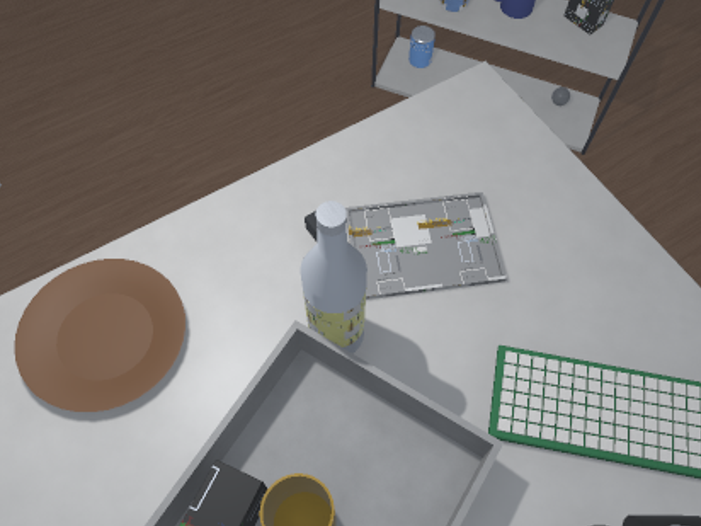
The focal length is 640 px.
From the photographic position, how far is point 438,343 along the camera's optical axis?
88.5 cm

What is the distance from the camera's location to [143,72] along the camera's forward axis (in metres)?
2.121

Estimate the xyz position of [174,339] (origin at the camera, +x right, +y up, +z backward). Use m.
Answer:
(-0.239, -0.104, -0.870)

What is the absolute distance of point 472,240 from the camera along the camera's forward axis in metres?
0.962

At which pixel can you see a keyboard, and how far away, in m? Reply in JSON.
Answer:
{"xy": [606, 412], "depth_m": 0.819}

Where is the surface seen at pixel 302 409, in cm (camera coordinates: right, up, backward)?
(-6.4, -19.3, -83.6)

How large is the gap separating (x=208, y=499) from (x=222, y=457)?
0.100 meters

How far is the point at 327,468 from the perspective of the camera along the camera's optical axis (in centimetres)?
79.8

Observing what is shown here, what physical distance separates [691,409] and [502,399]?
252 millimetres

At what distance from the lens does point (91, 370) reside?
86.2 centimetres

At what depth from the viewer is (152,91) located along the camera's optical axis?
2083mm

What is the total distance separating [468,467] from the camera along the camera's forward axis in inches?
31.45

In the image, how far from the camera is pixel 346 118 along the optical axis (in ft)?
6.675

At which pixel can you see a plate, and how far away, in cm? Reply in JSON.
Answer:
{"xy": [99, 336], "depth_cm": 88.6}

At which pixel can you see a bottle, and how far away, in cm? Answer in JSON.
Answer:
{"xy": [336, 281], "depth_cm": 69.5}
